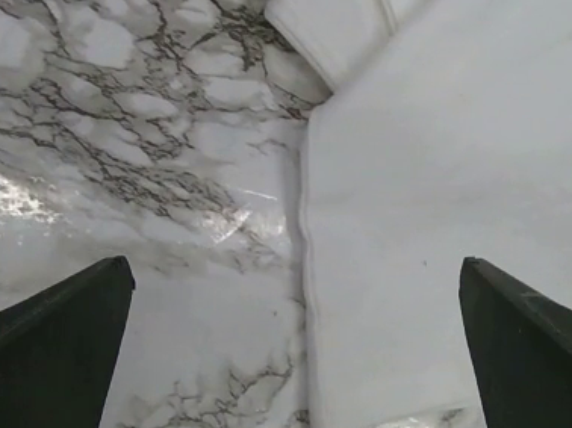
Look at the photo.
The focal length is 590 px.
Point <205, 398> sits 26.5 cm from the camera.
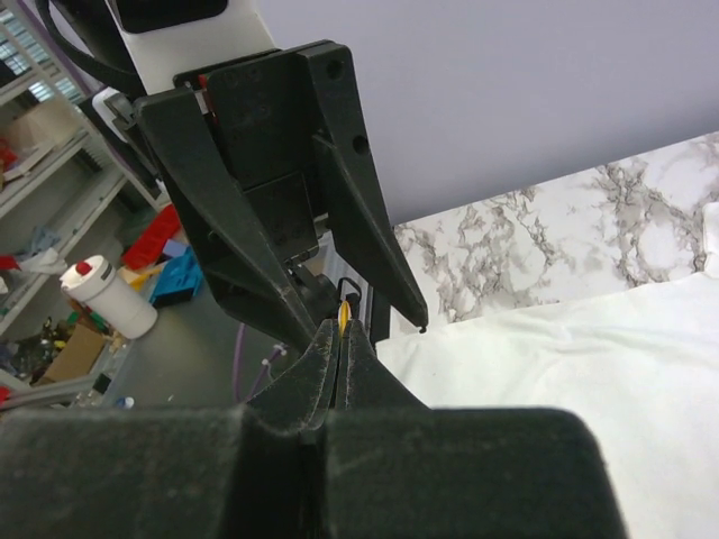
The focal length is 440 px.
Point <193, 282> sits 90.2 cm from the camera.
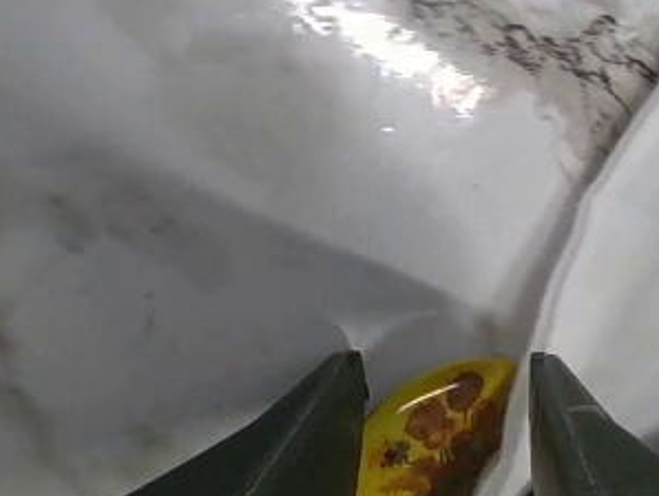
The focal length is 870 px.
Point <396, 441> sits 15.8 cm from the camera.
